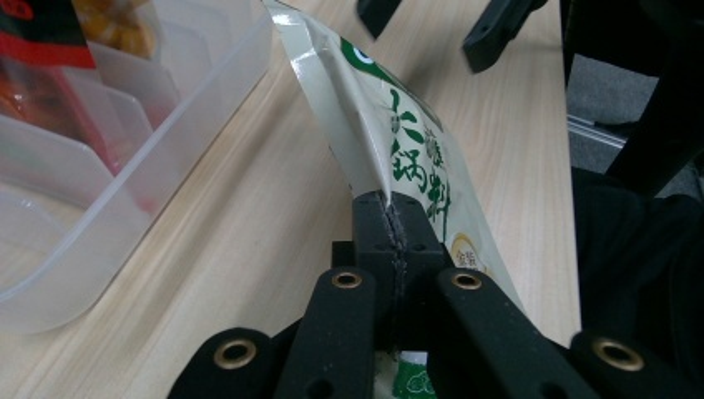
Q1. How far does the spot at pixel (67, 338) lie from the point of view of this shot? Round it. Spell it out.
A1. Fifteen centimetres.

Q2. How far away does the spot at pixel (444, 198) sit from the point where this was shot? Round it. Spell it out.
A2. Fifteen centimetres.

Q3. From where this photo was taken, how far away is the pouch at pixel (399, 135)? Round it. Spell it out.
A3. Thirteen centimetres.

